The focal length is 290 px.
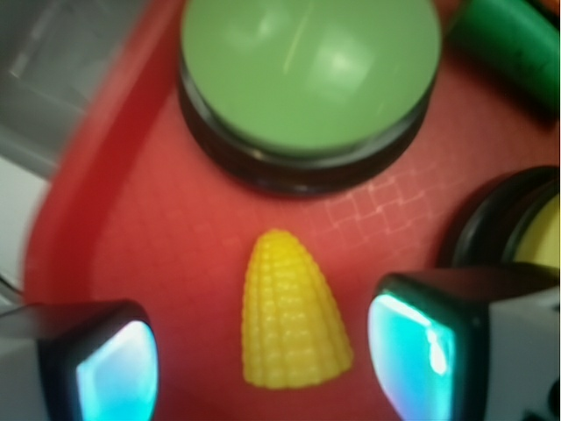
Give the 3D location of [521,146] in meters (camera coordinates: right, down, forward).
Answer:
(0.095, -0.026, 0.100)

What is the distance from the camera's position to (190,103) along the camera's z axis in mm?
90

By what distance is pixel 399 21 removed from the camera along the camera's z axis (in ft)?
0.243

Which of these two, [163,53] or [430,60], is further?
[163,53]

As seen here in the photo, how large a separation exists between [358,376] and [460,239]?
0.187ft

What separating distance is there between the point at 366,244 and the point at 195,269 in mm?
61

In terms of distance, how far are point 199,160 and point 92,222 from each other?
0.044m

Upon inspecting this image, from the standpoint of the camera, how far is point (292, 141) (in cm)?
7.8

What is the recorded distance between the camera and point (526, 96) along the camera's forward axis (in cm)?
10.1

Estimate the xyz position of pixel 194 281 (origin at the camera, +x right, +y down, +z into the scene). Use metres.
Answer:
(-0.026, 0.024, 0.102)

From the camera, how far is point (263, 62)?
7.8 centimetres

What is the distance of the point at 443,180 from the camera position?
101 millimetres

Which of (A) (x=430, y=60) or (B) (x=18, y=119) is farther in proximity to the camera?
(B) (x=18, y=119)

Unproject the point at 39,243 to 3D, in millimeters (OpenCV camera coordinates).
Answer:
(-74, 9, 90)

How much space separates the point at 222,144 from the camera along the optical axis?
0.090 metres

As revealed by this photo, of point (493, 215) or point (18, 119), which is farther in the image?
point (18, 119)

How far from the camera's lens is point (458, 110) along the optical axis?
0.102 meters

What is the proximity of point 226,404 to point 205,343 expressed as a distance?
2.3cm

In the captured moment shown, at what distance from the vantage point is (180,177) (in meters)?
0.106
